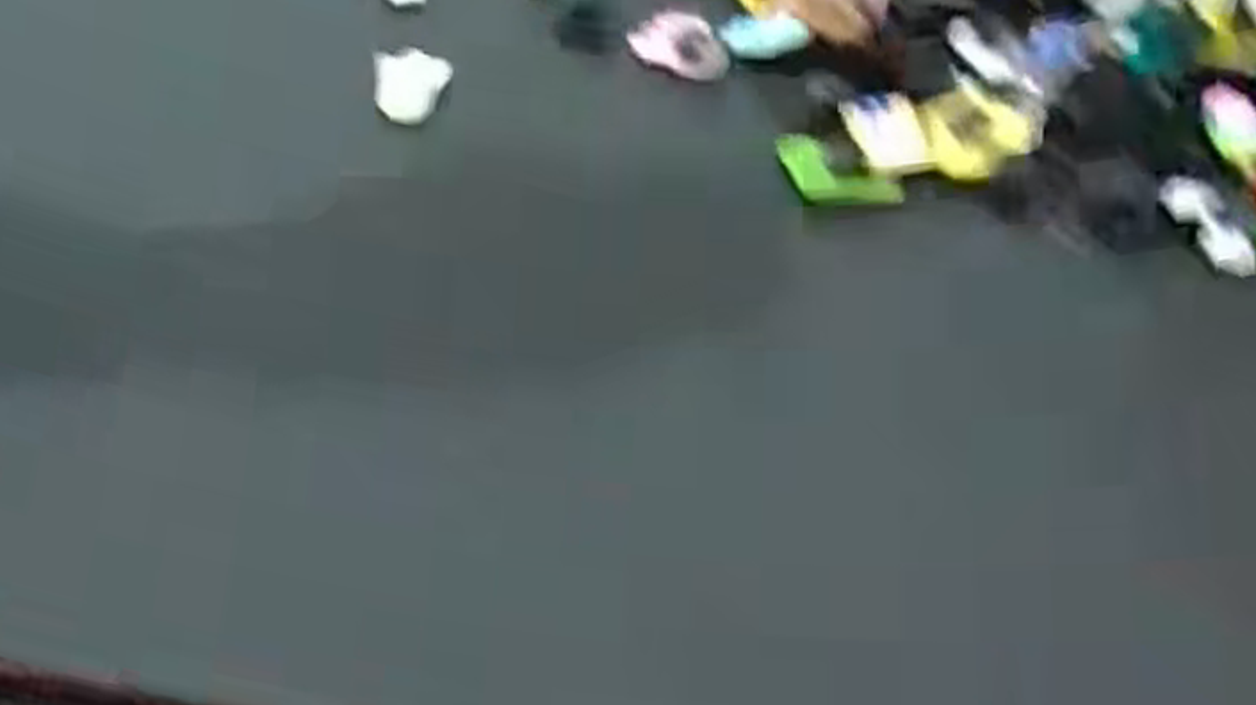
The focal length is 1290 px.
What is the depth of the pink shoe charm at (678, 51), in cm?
40.3
